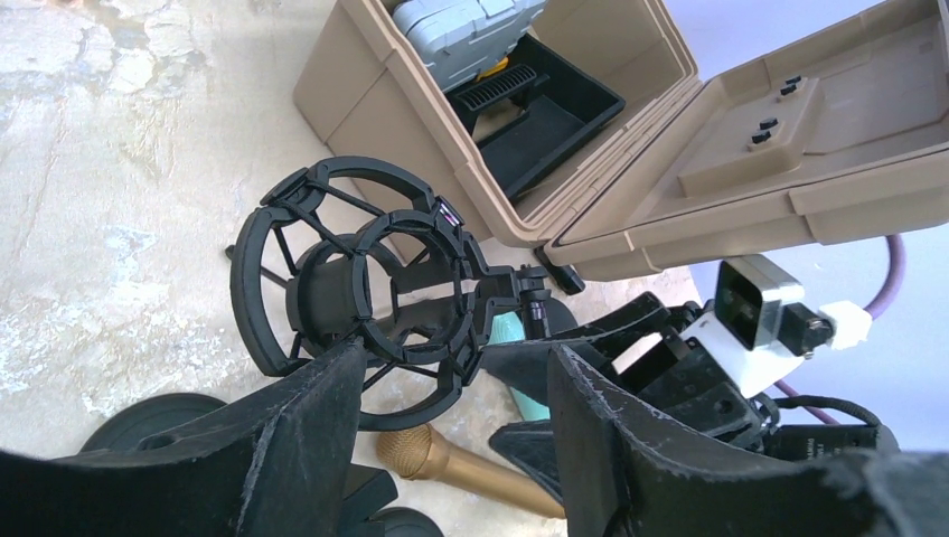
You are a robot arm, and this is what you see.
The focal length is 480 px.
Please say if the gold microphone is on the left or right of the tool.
Left

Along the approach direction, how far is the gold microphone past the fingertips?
7.1 centimetres

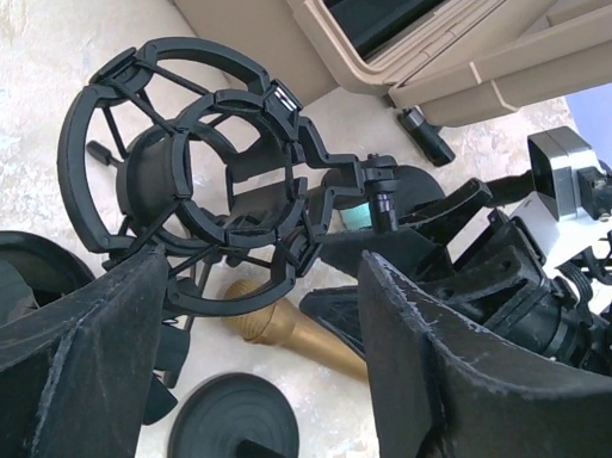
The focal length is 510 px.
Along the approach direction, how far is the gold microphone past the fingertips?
10.2 centimetres

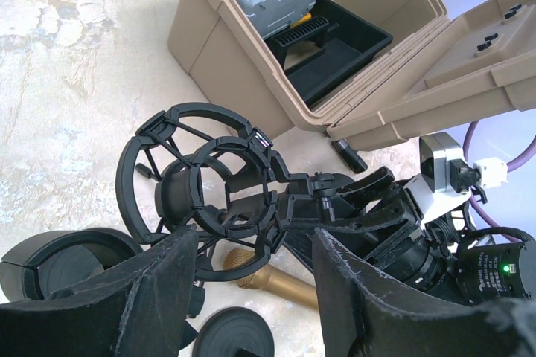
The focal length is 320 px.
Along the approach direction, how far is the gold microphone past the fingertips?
10.2 centimetres

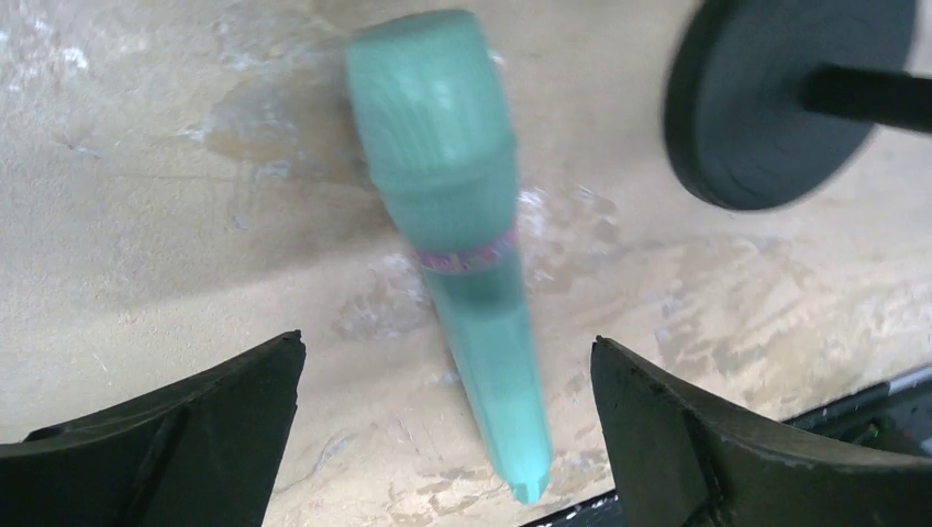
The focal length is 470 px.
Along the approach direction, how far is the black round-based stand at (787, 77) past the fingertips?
9.1 centimetres

